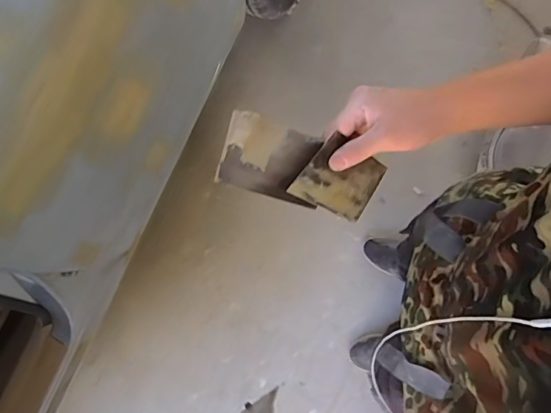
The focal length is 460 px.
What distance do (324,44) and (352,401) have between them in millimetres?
1142

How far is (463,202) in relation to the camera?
55.1 cm

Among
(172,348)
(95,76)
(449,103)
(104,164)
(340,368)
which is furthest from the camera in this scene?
(172,348)

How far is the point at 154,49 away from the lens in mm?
951

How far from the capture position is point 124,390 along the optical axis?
144.6 centimetres

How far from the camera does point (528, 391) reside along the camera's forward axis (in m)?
0.314

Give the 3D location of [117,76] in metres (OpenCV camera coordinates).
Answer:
(-0.314, -0.258, 0.894)

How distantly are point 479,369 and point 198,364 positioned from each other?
1199 mm

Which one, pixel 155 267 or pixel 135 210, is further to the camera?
pixel 155 267

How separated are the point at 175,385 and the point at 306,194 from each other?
1.201 m

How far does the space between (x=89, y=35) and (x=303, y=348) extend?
1.010 meters

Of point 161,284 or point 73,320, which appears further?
point 161,284

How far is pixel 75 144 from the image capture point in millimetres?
864

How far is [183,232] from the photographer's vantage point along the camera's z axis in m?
1.467

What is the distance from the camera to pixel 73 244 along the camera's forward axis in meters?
0.920

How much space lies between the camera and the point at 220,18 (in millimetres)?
1117

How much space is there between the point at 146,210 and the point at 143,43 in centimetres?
43.3

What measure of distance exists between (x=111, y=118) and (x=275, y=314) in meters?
0.770

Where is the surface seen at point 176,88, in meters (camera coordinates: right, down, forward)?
(-0.238, -0.284, 1.090)

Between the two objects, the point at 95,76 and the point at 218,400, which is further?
the point at 218,400

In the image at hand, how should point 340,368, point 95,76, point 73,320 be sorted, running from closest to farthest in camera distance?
point 95,76
point 73,320
point 340,368

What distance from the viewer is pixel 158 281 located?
1.496 metres

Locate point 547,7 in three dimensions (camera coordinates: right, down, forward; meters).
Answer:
(0.806, -0.592, 1.390)
